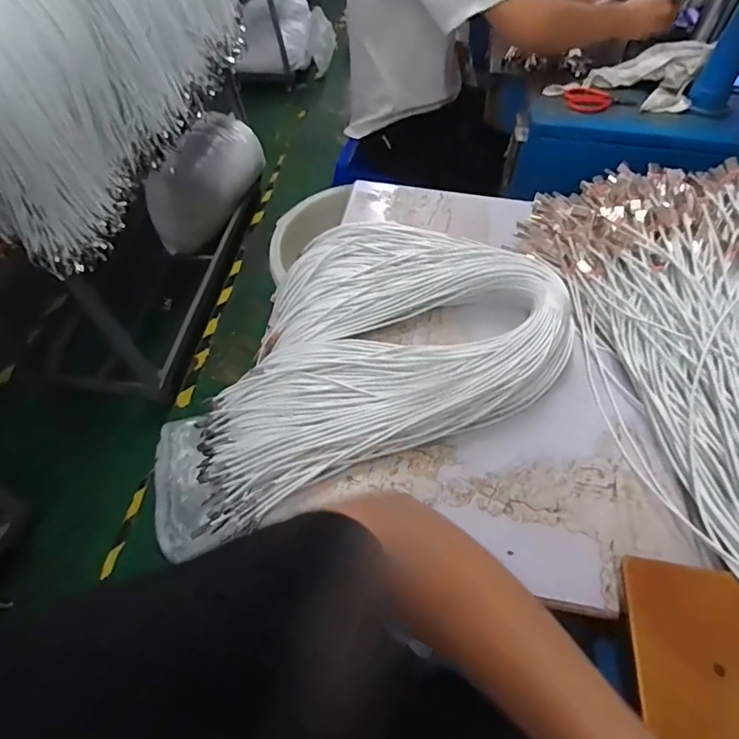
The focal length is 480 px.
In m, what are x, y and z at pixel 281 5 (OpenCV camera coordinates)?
(-0.404, -1.670, 2.198)

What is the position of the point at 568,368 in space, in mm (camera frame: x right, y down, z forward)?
(221, -1, 533)

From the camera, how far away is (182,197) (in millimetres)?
1587

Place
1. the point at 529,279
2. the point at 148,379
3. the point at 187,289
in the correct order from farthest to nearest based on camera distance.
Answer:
the point at 187,289, the point at 148,379, the point at 529,279

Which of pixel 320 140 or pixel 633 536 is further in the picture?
pixel 320 140

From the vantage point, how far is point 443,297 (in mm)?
593

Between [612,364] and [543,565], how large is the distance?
252mm

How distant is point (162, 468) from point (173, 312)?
1.783ft

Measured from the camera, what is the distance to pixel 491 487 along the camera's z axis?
0.485 m

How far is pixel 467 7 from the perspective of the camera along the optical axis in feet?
2.812

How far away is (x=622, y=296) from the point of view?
0.570 metres

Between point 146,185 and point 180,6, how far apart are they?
0.555m

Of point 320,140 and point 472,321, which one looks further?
point 320,140

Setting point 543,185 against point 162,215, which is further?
point 162,215

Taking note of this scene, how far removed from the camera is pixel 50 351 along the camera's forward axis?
4.440 feet

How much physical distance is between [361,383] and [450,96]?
0.861 m

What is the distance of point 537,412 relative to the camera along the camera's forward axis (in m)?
0.518

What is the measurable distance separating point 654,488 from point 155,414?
1226mm

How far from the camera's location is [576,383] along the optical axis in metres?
0.529

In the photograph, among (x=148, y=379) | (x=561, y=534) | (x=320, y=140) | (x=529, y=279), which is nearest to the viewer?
(x=561, y=534)

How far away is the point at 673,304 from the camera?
528mm

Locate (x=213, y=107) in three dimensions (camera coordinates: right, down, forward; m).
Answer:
(-0.556, -0.933, 1.709)

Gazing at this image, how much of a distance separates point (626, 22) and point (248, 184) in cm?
126.1
